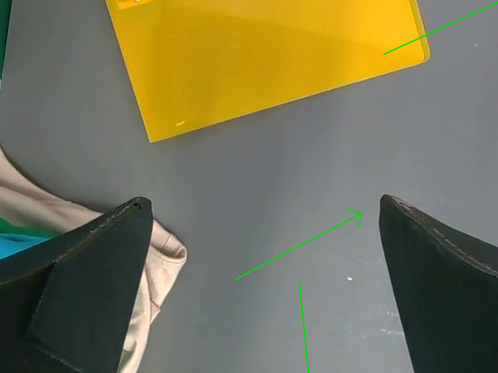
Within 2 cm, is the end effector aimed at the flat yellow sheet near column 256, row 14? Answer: No.
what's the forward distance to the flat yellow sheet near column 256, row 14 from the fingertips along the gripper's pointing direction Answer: Around 21.2 cm forward.
